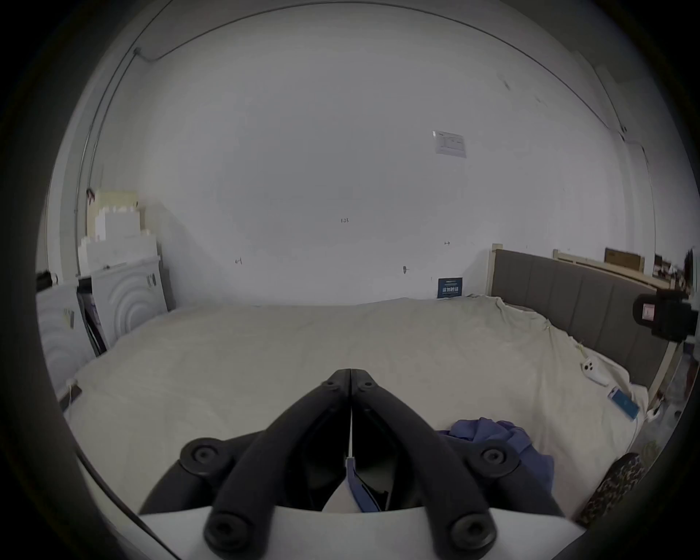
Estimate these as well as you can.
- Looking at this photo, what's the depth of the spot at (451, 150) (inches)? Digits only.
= 39.8
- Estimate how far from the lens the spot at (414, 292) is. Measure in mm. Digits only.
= 1195
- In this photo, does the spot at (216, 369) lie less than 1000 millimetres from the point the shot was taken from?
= Yes
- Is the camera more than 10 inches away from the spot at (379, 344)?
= Yes
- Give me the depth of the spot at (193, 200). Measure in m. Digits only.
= 1.013
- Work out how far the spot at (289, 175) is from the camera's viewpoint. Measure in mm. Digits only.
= 1021
